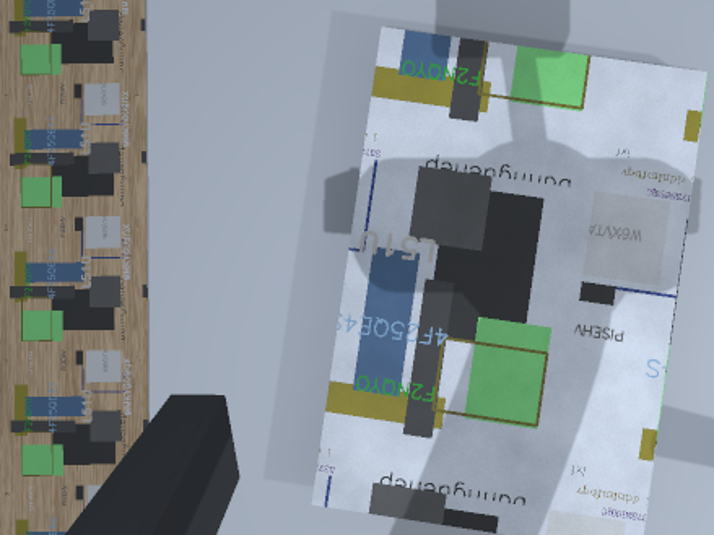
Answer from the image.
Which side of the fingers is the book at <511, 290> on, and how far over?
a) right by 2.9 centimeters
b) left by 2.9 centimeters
a) right by 2.9 centimeters
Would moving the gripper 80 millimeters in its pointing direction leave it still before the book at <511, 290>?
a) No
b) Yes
b) Yes
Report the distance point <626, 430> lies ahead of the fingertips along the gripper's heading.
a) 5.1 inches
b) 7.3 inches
a) 5.1 inches
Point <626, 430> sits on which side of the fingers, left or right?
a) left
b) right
b) right
